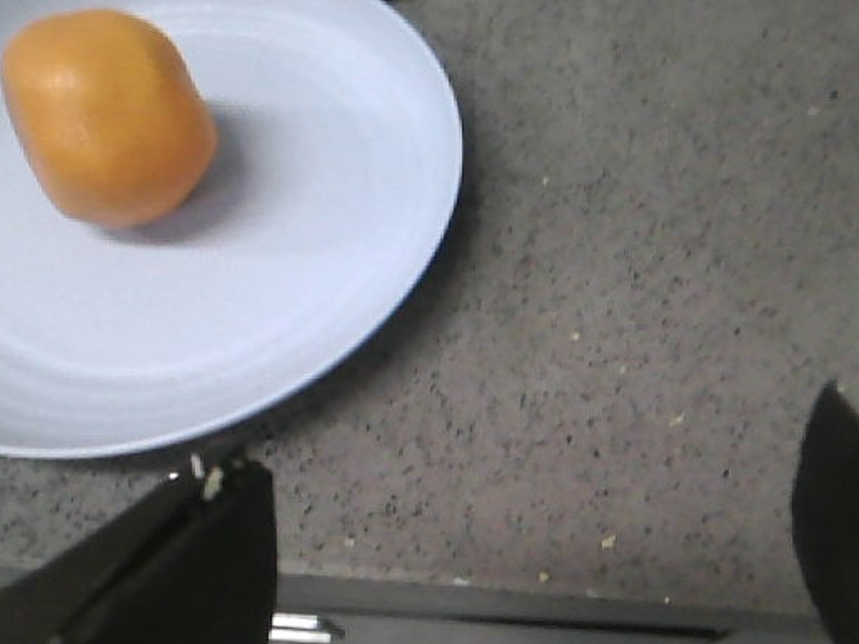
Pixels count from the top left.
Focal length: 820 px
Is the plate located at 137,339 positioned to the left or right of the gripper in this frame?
Left.
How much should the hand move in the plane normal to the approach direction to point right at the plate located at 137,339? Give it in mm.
Left by 134 mm / down by 52 mm.
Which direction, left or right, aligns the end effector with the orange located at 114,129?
Left.
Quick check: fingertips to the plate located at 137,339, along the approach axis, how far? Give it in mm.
161 mm.
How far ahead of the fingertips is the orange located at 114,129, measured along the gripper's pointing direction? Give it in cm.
15.4 cm.
